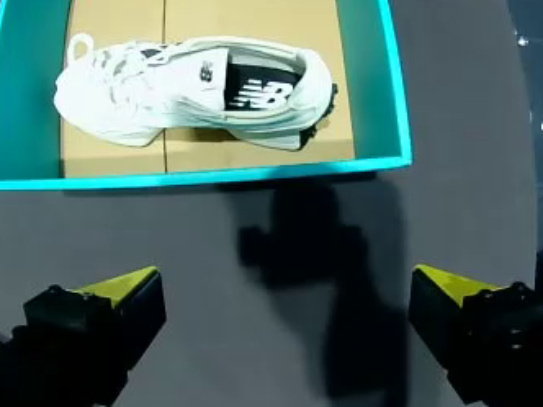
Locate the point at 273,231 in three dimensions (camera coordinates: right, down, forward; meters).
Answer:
(0.003, 0.031, 0.384)

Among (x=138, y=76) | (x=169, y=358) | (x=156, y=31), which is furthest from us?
(x=169, y=358)

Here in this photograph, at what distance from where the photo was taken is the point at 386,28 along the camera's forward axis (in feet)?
0.77

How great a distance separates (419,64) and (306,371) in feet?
1.33

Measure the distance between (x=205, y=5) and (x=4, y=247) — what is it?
42.9 centimetres

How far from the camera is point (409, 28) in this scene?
37.1cm

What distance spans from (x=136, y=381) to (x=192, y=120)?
1.150ft

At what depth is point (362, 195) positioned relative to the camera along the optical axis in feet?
1.25

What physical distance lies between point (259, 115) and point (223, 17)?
0.561 feet

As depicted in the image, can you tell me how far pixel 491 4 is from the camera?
14.53 inches

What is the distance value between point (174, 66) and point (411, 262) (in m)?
0.33

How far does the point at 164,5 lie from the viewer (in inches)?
14.11

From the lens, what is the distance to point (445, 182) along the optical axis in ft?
1.26

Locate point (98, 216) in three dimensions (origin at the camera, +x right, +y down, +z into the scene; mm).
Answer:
(-206, 21, 380)

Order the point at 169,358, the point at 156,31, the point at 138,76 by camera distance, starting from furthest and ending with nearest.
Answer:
the point at 169,358 > the point at 156,31 > the point at 138,76

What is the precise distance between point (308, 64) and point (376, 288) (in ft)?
0.88

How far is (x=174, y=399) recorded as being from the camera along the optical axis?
0.40 meters

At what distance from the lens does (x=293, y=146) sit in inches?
14.16

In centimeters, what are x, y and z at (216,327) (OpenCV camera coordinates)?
(-6.5, 14.8, 39.0)

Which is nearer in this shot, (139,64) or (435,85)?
(139,64)

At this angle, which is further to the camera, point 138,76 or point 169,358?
point 169,358

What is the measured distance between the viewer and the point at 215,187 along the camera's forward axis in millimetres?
379
